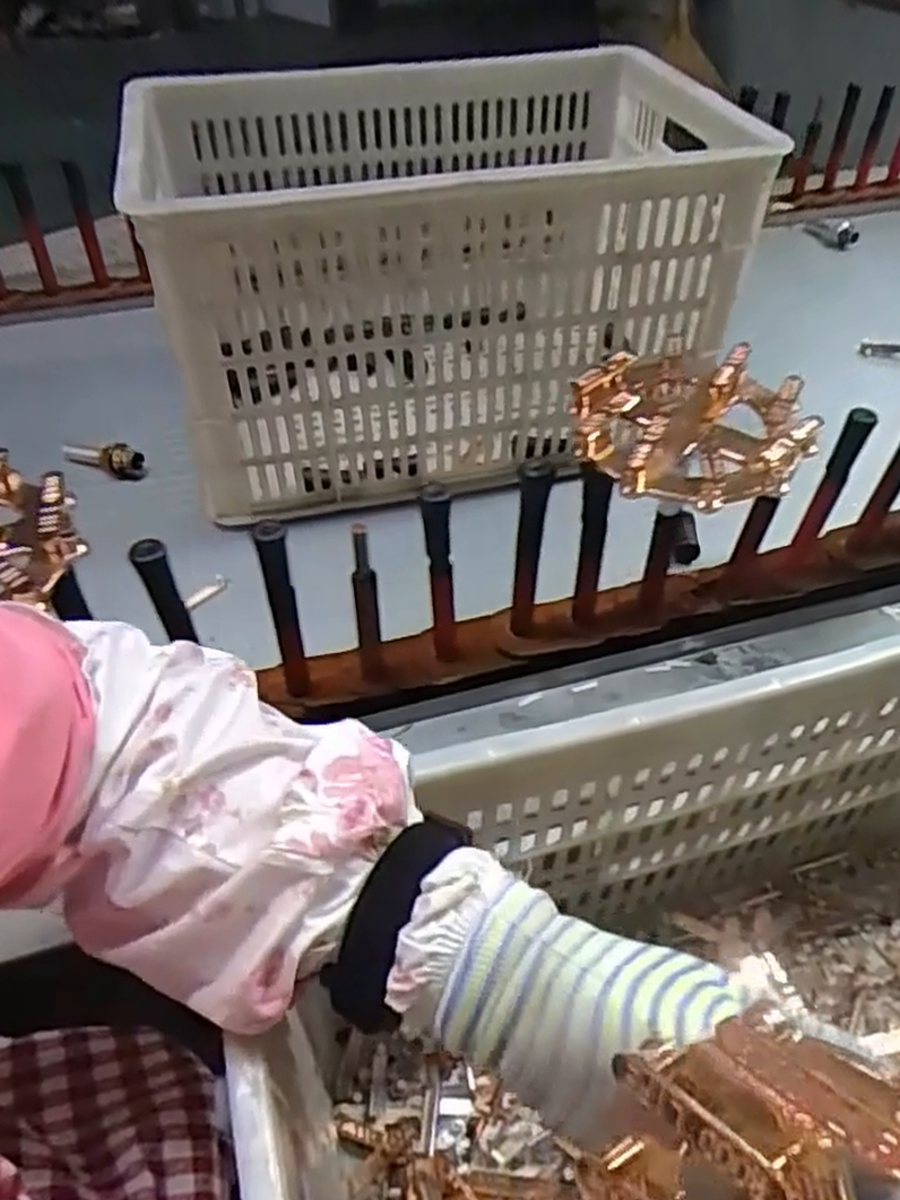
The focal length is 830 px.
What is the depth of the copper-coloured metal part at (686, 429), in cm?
48.4
